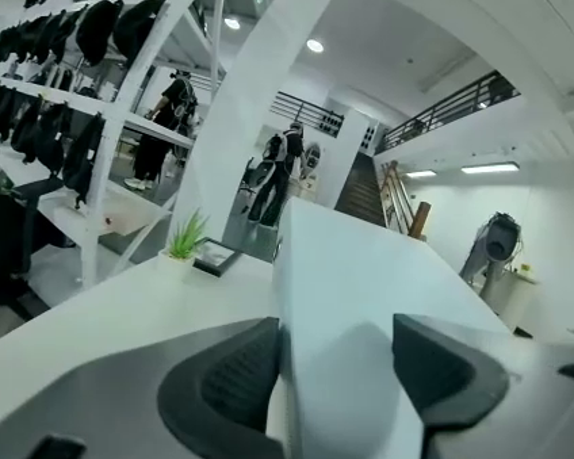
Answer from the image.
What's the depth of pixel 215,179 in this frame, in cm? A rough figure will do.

104

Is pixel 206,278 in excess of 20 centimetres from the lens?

yes

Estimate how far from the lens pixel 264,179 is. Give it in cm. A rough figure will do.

282

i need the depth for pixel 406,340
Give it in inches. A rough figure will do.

3

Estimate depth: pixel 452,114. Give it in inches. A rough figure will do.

113

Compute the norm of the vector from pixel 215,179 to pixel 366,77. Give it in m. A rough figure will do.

7.35

